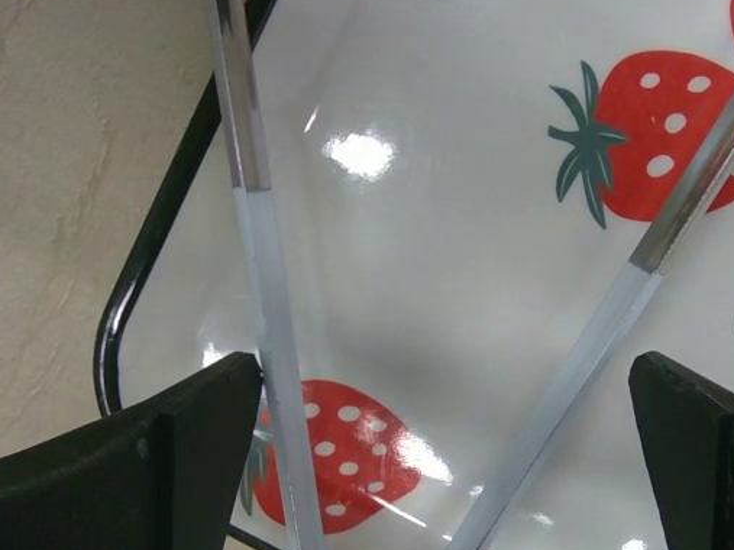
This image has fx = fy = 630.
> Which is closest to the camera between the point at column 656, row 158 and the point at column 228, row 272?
The point at column 656, row 158.
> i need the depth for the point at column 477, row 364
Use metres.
Around 0.18 metres.
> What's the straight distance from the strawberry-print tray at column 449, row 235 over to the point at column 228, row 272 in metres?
Around 0.07 metres.
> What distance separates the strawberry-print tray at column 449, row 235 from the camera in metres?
Around 0.18 metres.
